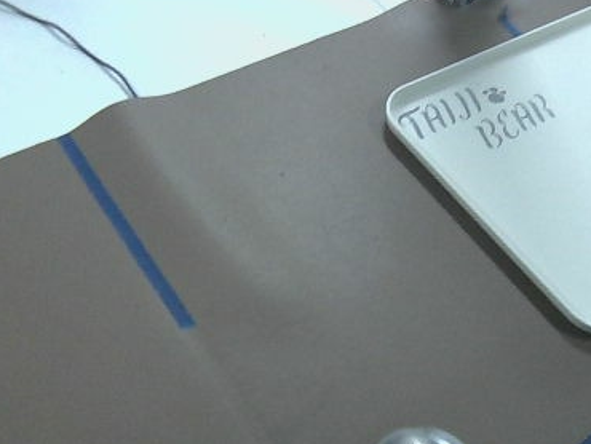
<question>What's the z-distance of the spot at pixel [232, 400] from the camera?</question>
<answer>Approx. 44.9 cm.</answer>
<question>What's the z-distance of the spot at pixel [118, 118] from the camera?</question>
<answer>Approx. 58.9 cm.</answer>
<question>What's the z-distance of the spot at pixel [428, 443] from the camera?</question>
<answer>Approx. 14.5 cm.</answer>
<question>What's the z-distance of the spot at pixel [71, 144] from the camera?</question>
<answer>Approx. 57.1 cm.</answer>
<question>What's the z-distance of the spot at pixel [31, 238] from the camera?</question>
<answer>Approx. 51.7 cm.</answer>
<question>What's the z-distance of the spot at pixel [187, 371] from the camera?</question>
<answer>Approx. 45.9 cm.</answer>
